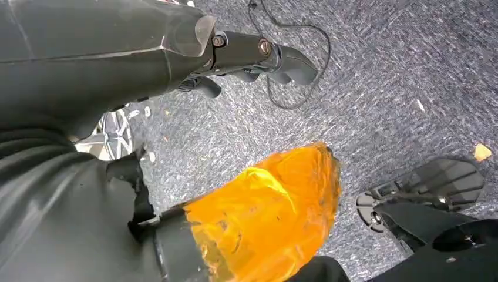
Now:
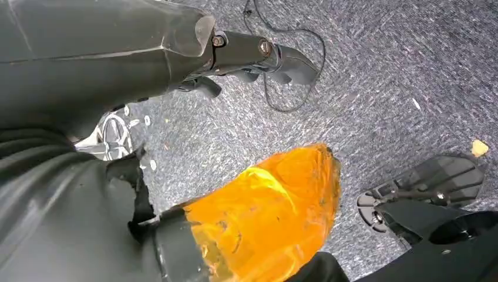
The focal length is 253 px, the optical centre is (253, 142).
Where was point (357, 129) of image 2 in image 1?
[359, 129]
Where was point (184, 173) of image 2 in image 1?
[183, 166]
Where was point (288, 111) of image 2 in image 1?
[290, 108]
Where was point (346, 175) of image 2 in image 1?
[346, 174]
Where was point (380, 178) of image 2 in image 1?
[380, 179]
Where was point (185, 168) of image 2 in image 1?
[184, 161]
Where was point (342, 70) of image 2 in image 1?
[347, 68]
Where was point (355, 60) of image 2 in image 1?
[360, 58]
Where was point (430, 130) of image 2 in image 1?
[432, 132]
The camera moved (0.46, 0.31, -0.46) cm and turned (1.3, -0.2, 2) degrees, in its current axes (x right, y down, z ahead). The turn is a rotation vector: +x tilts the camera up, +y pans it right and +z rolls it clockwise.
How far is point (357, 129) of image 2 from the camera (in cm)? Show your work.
Same point in image 1: (359, 129)
Lens distortion: small
Corrected for the turn = (359, 129) rotated by (-1.3, 0.2, -2) degrees = (360, 131)
Parallax in x = 360 - 357 = 3 px, too small to triangulate
Depth: about 57.5 cm
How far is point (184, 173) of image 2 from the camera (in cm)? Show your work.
Same point in image 1: (183, 166)
Lens distortion: small
Corrected for the turn = (183, 166) rotated by (-1.3, 0.2, -2) degrees = (185, 174)
Parallax in x = 185 - 184 = 1 px, too small to triangulate
Depth: about 101.1 cm
